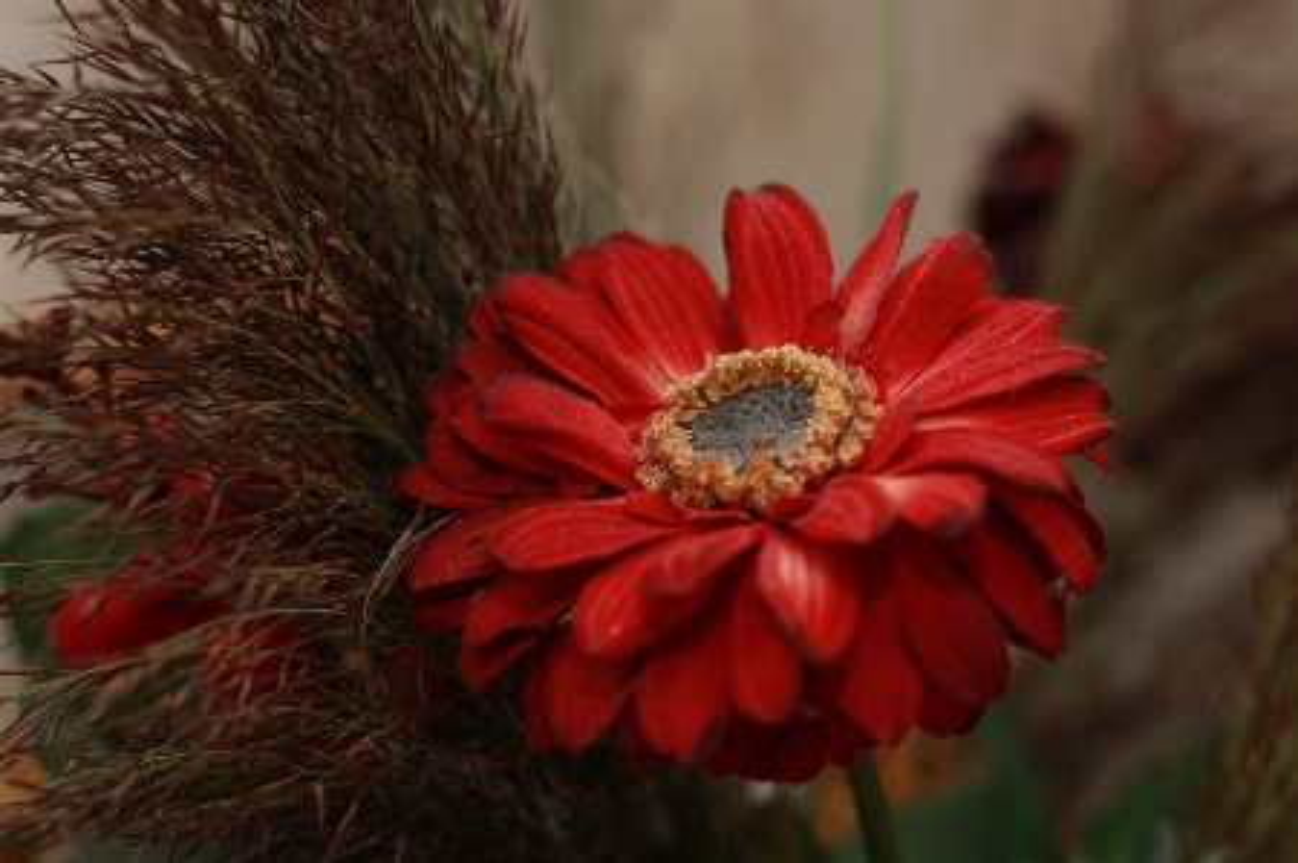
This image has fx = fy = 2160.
Query: Is the red petal at column 1002, row 356 small enough across to fit a 2.4 cm opening?
Result: yes
Query: will need to grip the textured flower disc at column 760, row 492, how wide is it
Result: The physical width of the textured flower disc at column 760, row 492 comes out to 9.3 cm.
Query: What's the camera depth reading for the textured flower disc at column 760, row 492?
Result: Measured from the camera, the textured flower disc at column 760, row 492 is 29.2 cm away.
Query: Estimate the camera's range to the flower center at column 757, row 428.
Result: The estimated depth of the flower center at column 757, row 428 from the camera is 30.9 cm.
Query: what depth is the red petal at column 1002, row 356 at
Result: The camera is separated from the red petal at column 1002, row 356 by 29.3 cm.
Query: Find the distance between the flower center at column 757, row 428 and the red petal at column 1002, row 356.
Result: The distance of the flower center at column 757, row 428 from the red petal at column 1002, row 356 is about 3.7 cm.
